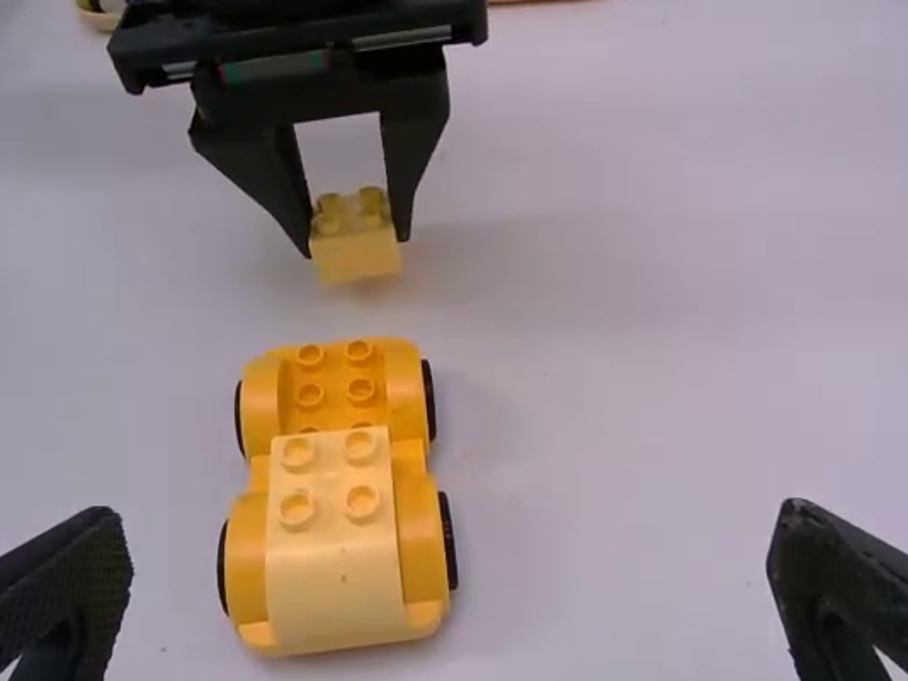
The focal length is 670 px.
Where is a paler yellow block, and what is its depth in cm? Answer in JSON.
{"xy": [337, 569], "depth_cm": 16.0}
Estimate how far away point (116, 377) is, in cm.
24.4
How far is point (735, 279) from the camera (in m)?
0.275
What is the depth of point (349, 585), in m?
0.160
